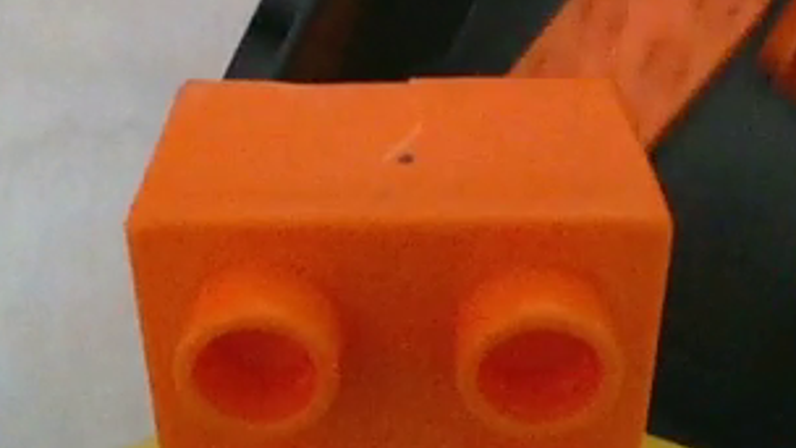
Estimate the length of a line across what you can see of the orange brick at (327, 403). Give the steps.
Real size ≈ 3.0 cm
Edges: (155, 403), (645, 403)
Size in the image = 645 - 155 = 490 px
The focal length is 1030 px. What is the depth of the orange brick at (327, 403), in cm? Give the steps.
Depth = focal length · real size / size in the image = 1030 · 3.0 / 490 = 6.3 cm
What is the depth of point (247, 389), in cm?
6.3
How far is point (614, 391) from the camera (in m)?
0.060
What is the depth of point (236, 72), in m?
0.170
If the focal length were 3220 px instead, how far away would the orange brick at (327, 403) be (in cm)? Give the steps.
Depth = focal length · real size / size in the image = 3220 · 3.0 / 490 = 19.7 cm
